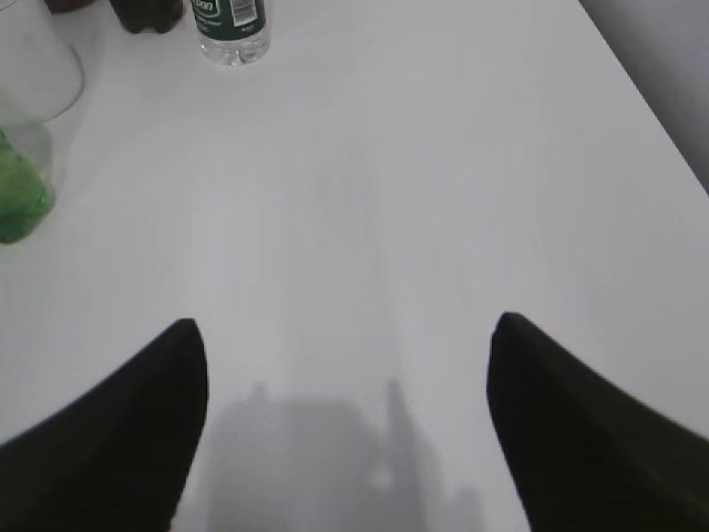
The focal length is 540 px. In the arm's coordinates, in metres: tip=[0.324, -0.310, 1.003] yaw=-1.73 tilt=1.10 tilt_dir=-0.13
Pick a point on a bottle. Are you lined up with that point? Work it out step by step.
Bottle: pixel (233, 27)
Spot straight below the gripper: (361, 518)
Offset right in the image ≈ -0.085 m
Offset up in the image ≈ 0.315 m
Image right, in the arm's axes = (cos(yaw), sin(yaw)) = (cos(-1.73), sin(-1.73)) = (-0.159, -0.987)
Image up, in the arm's axes = (-sin(yaw), cos(yaw)) = (0.987, -0.159)
Move = offset right * image right + offset up * image up = -0.085 * (-0.159, -0.987) + 0.315 * (0.987, -0.159) = (0.324, 0.034) m
Goal = tip + move = (0.324, -0.310) + (0.324, 0.034) = (0.648, -0.276) m
Distance to move = sqrt(0.324^2 + 0.034^2) = 0.326 m
Lined up (within 0.02 m)? 0.326 >= 0.02, so no
